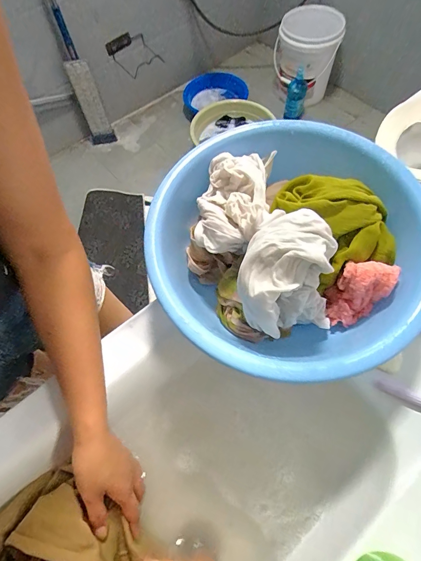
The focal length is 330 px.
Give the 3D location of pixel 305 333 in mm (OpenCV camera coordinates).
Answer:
(126, 71, 439)

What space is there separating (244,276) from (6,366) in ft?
1.432

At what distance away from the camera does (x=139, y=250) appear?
1.304m

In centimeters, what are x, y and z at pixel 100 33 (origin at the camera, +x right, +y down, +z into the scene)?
(-44.8, -100.7, 134.6)

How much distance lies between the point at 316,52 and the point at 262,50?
1.182ft

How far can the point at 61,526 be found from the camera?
366 mm

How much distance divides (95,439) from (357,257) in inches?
14.49

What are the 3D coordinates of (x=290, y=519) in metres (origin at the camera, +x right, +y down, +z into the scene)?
(0.100, 0.299, 0.413)

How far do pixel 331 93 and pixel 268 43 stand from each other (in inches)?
14.89

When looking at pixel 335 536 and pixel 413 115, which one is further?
pixel 413 115

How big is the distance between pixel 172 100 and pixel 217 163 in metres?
1.409

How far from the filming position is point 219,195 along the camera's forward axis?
1.414 ft

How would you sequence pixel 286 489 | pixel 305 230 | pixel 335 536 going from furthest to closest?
pixel 286 489 > pixel 335 536 > pixel 305 230

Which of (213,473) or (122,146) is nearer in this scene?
(213,473)

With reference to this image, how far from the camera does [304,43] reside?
4.001 ft

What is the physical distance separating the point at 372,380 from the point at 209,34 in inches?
60.21

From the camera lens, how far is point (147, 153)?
1.625m

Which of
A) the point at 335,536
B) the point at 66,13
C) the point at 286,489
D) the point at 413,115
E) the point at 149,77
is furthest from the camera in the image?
the point at 149,77

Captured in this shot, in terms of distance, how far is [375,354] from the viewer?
0.333 metres

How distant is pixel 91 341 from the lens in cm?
37.3

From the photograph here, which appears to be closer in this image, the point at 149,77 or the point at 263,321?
the point at 263,321

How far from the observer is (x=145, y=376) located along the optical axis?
46.0cm

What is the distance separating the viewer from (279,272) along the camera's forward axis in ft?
1.109
